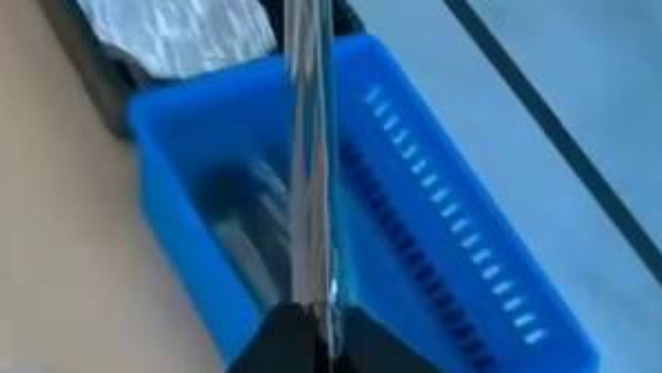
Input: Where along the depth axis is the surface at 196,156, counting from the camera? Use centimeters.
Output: 27.5 centimeters
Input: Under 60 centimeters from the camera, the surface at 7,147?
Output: yes
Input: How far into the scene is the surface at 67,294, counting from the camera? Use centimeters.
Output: 24.8 centimeters
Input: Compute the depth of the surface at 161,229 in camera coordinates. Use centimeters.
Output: 26.1 centimeters
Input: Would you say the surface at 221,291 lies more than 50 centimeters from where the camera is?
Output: no
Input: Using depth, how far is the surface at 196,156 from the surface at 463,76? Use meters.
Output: 1.494 meters
